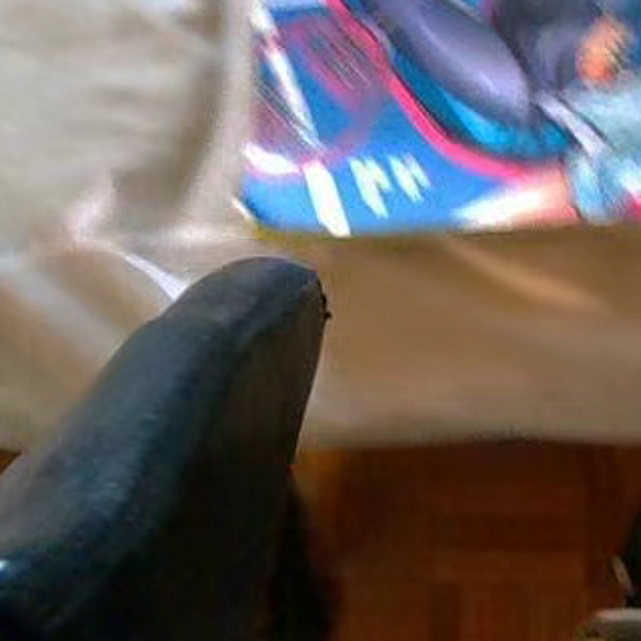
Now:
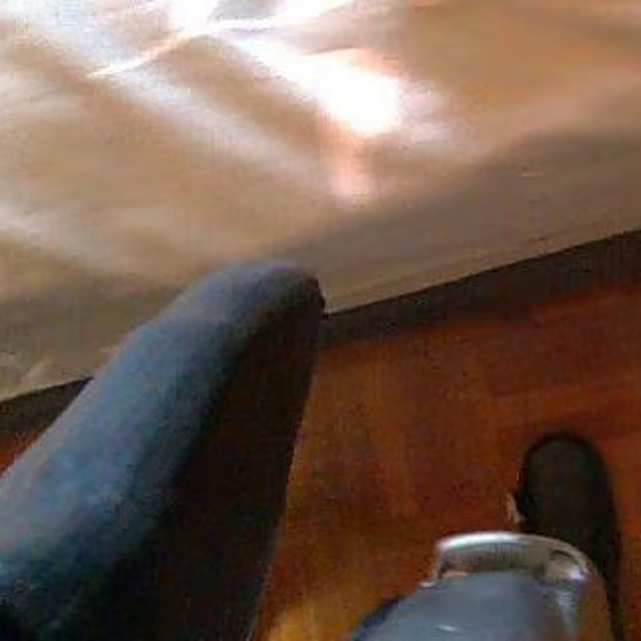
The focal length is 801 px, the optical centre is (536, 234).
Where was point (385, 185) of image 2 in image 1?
hidden
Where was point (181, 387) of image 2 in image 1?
on the gripper
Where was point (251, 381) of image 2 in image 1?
on the gripper
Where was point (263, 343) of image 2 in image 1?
on the gripper
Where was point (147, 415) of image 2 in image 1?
on the gripper
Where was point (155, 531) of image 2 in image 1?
on the gripper
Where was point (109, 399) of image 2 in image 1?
on the gripper
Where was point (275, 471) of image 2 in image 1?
on the gripper
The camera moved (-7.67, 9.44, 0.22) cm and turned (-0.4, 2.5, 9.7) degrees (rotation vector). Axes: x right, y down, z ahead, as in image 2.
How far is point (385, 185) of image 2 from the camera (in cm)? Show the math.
Match in image 1: hidden, so can't triangulate
Depth by eye ≈ 27.6 cm
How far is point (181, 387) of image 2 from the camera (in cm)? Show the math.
Match in image 1: it moves with the camera, so can't triangulate
Depth by eye ≈ 6.8 cm
